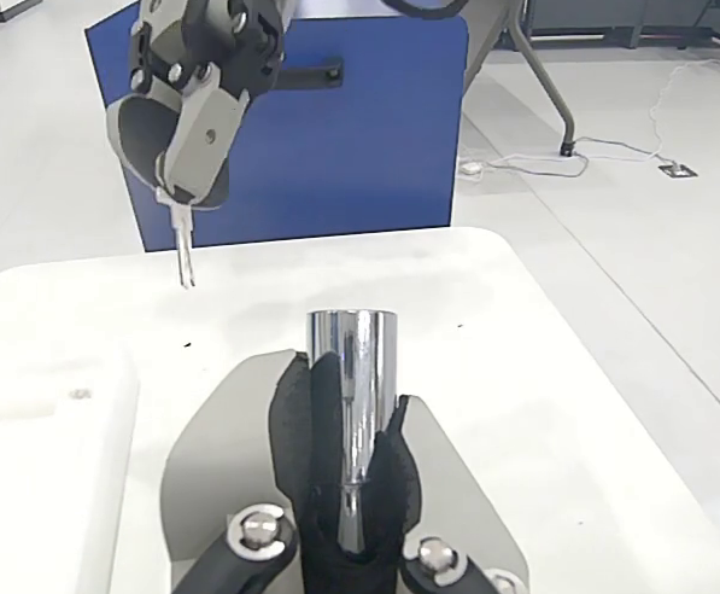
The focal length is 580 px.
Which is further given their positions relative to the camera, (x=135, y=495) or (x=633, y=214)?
(x=633, y=214)

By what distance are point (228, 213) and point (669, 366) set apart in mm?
1246

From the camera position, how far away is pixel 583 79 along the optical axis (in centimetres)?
362.5

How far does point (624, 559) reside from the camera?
0.332m

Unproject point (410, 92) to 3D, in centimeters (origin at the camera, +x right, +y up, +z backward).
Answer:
(5.6, 22.5, -69.4)

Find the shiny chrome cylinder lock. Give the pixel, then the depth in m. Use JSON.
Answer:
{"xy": [350, 347], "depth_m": 0.119}

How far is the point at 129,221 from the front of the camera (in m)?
2.178

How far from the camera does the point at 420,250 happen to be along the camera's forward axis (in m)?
0.683

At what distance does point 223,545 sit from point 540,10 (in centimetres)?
455.7

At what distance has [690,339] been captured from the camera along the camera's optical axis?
157.4cm

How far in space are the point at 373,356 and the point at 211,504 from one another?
0.144 feet

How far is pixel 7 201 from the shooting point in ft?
7.702

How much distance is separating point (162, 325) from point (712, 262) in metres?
1.901

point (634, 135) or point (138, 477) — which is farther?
point (634, 135)

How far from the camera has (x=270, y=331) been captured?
1.799ft

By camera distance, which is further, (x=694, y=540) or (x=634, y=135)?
(x=634, y=135)

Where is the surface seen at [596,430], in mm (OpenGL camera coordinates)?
(180, -100, -429)

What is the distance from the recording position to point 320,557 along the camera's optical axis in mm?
104
